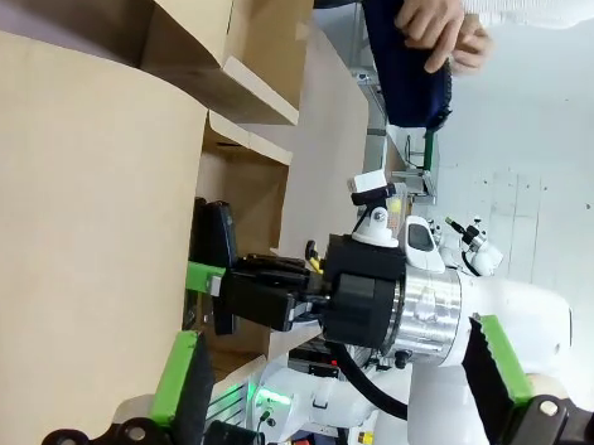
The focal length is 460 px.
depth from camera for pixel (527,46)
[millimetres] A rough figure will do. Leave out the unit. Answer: 2510
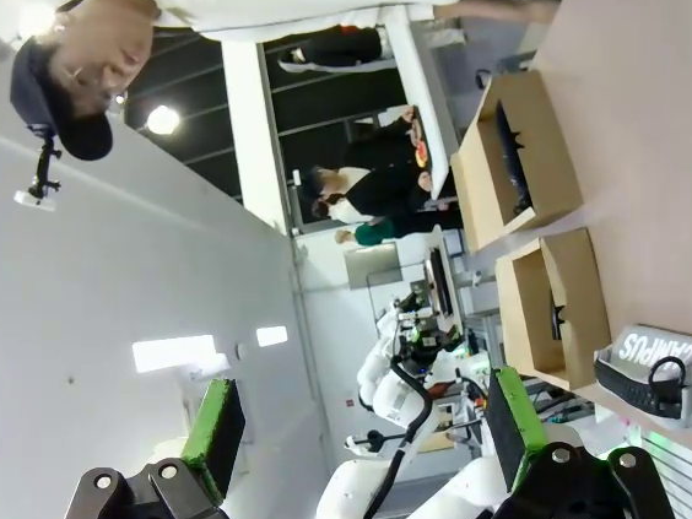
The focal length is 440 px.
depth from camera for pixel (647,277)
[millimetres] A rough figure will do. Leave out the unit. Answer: 475
